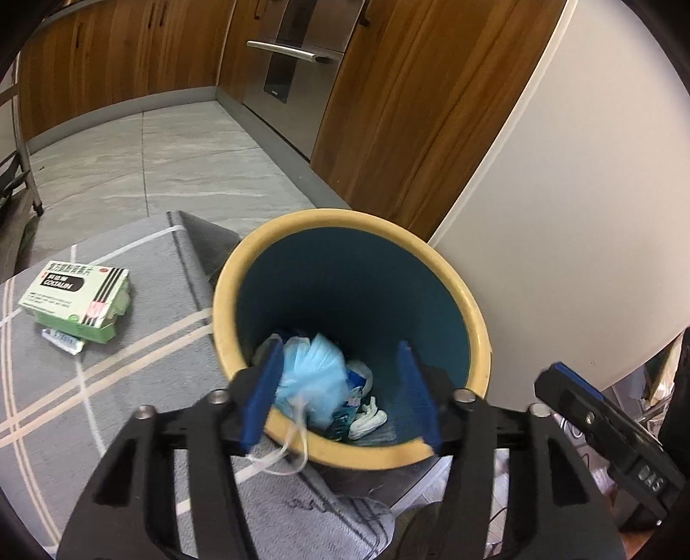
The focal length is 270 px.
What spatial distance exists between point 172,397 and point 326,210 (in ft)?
0.777

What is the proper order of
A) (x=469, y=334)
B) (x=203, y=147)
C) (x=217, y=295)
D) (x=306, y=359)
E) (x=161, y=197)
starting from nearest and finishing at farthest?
(x=217, y=295) < (x=469, y=334) < (x=306, y=359) < (x=161, y=197) < (x=203, y=147)

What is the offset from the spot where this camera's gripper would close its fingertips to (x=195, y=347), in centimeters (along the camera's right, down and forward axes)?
(-11.6, 1.6, 5.3)

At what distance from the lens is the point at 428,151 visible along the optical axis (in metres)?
0.395

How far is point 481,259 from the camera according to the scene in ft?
0.936

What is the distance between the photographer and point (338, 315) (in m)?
0.401

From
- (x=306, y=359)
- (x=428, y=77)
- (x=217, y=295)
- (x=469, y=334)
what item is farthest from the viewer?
(x=428, y=77)

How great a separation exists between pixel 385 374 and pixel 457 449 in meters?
0.350

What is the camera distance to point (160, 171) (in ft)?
2.103

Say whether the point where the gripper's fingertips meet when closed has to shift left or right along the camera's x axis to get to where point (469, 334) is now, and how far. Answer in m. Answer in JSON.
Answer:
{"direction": "right", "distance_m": 0.134}

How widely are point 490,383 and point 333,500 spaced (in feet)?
0.917

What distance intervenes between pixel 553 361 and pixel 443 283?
0.176m

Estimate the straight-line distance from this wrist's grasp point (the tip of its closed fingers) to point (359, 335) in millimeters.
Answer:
299

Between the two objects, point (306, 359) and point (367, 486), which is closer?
point (306, 359)

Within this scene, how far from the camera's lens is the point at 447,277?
11.32 inches

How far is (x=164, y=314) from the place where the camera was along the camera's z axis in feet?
0.623

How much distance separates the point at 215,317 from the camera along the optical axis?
0.566ft

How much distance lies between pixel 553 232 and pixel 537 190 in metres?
0.046

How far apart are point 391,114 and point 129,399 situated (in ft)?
1.809

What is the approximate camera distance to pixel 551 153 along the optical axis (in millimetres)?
177

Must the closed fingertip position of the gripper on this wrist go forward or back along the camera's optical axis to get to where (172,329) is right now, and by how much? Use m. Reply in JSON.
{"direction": "forward", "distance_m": 0.055}

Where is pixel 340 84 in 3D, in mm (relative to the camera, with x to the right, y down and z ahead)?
(-4, -447, 477)

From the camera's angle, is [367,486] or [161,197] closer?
[367,486]

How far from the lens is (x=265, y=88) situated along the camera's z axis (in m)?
0.713

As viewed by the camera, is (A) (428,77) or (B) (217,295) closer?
(B) (217,295)

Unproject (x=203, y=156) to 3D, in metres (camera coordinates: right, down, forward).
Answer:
(-0.475, -0.435, 0.746)

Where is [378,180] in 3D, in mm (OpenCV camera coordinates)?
(73, -206, 505)
